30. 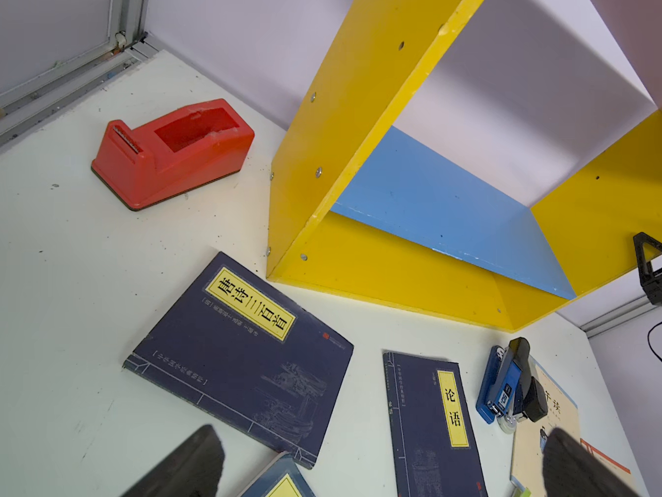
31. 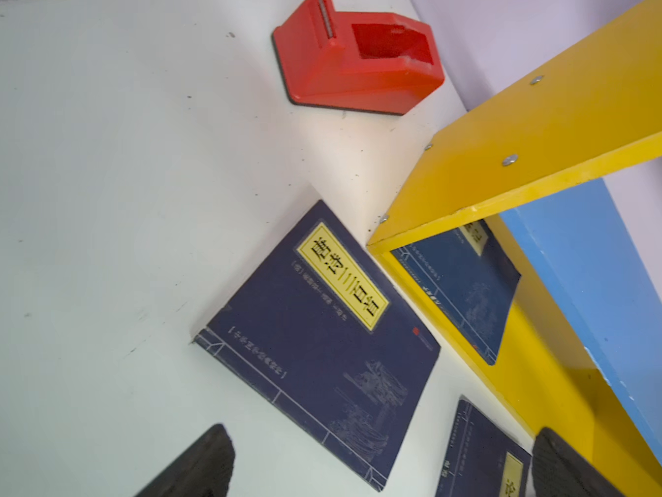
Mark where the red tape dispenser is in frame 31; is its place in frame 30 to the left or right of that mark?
left
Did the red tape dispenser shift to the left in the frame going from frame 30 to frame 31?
no
